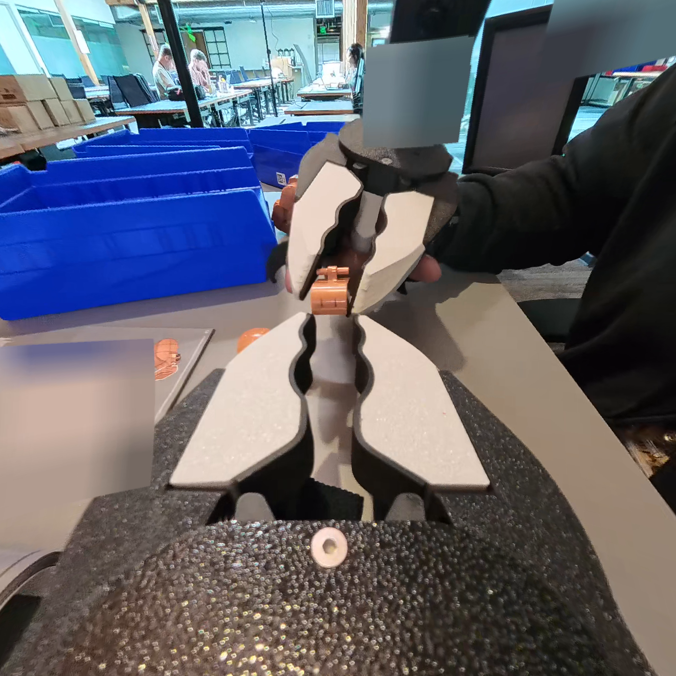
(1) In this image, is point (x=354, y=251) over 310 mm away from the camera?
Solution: No
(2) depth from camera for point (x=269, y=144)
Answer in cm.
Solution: Approx. 80.0 cm
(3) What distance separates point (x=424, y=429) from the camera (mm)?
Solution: Approx. 74 mm
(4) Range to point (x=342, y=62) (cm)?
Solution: Approx. 487.1 cm
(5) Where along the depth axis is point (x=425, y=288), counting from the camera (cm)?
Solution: Approx. 33.2 cm
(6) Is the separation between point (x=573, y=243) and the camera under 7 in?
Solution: No
